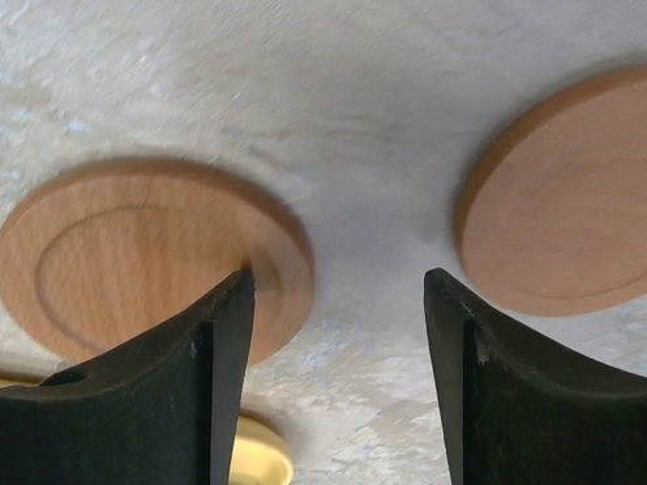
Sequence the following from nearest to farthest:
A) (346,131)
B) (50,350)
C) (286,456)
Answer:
(346,131) < (50,350) < (286,456)

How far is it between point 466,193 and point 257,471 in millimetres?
172

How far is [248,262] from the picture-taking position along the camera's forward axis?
14.9 cm

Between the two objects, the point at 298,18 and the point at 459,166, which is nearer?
the point at 298,18

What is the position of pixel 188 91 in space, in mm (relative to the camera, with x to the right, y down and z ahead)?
(-31, -35, 119)

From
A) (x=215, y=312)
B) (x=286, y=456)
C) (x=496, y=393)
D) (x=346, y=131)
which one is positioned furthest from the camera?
(x=286, y=456)

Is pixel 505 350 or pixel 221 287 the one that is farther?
pixel 221 287

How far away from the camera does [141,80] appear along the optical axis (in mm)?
116

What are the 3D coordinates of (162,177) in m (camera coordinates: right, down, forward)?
(-0.039, -0.016, 0.127)

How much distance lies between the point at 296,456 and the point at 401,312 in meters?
0.110

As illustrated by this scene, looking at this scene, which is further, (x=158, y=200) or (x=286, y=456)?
(x=286, y=456)

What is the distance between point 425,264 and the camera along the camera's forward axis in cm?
16.4

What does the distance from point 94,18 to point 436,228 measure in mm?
104

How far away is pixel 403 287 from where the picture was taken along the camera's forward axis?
171mm

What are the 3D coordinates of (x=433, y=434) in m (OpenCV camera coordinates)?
(0.052, 0.091, 0.243)

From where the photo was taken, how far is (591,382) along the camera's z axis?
6.7 centimetres

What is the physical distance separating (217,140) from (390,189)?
4.9 centimetres

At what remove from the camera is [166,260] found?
14.6cm

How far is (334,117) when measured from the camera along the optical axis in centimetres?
12.6

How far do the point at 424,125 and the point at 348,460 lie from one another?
0.185 m

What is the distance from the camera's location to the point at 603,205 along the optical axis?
0.146 metres

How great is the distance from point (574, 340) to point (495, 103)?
0.393ft

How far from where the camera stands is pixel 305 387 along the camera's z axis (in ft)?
0.677
